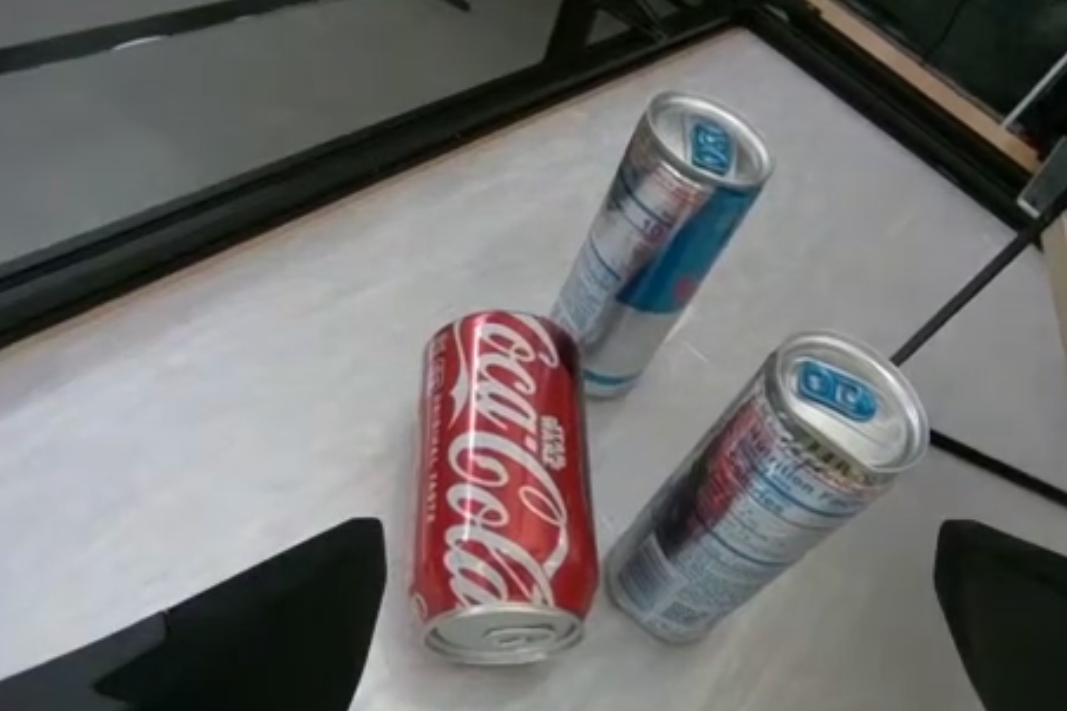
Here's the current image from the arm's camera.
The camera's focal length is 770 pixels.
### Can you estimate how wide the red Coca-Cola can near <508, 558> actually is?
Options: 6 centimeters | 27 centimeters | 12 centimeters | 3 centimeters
6 centimeters

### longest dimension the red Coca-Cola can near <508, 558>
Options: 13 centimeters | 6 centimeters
13 centimeters

